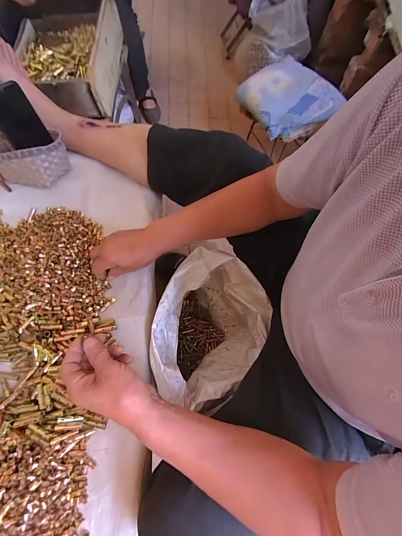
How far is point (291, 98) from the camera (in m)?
1.109
